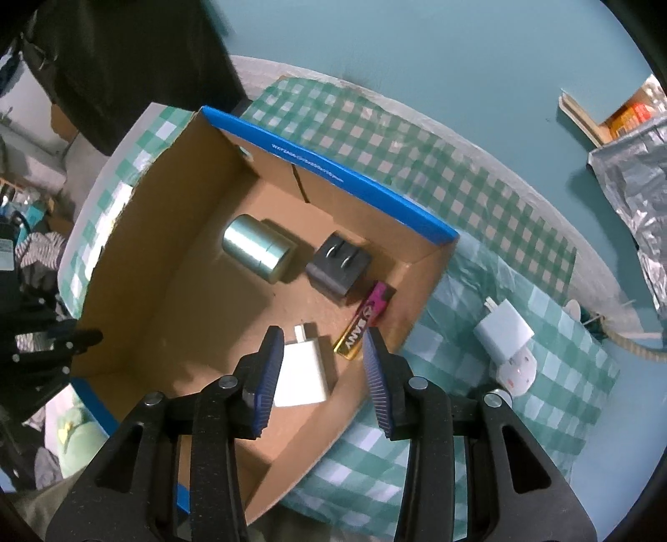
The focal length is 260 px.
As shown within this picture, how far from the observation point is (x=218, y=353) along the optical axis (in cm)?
25.0

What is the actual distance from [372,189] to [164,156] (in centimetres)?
17.0

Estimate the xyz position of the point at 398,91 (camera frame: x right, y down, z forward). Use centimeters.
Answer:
(20.5, -48.4, 55.7)

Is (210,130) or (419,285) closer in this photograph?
(419,285)

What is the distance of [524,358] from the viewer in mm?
206

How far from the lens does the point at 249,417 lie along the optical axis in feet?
0.212

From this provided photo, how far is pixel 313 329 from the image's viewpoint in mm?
248

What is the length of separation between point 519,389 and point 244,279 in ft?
1.086

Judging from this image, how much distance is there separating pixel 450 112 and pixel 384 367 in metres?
0.687

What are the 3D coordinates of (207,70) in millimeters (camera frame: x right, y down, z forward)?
(-423, -729, 659)

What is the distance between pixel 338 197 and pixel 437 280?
0.331 ft

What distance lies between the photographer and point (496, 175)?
22.52 inches

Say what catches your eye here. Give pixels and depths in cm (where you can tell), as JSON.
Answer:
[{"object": "black plug", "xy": [338, 267], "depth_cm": 18.8}, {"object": "white charger", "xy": [302, 375], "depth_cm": 21.4}, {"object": "battery", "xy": [363, 327]}, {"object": "tin", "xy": [259, 248], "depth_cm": 21.9}, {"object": "white socket", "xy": [517, 371], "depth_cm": 20.5}]

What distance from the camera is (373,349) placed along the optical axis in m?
0.101

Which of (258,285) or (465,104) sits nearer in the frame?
(258,285)

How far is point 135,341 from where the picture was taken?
0.247 metres

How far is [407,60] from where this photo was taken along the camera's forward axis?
43.4cm

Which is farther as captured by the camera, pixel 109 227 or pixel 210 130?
pixel 109 227
